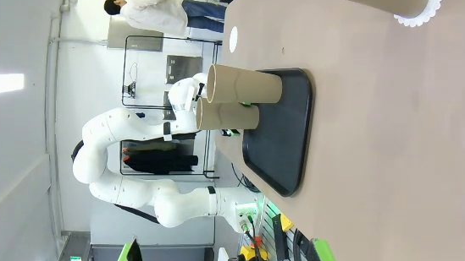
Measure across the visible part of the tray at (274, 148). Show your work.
True span ≈ 26.4 cm
Edges: (269, 184), (285, 69)
Span in the image = √((285 - 269)² + (184 - 69)²) = 116 px
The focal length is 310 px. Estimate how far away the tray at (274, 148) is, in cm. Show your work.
Depth = focal length · true span / span in the image = 310 · 26.4 / 116 = 70.6 cm
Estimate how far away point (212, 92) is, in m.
0.673
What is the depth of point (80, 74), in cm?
389.7
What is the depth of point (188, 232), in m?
4.712
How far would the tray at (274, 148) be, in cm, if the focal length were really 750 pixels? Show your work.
Depth = focal length · true span / span in the image = 750 · 26.4 / 116 = 170.7 cm
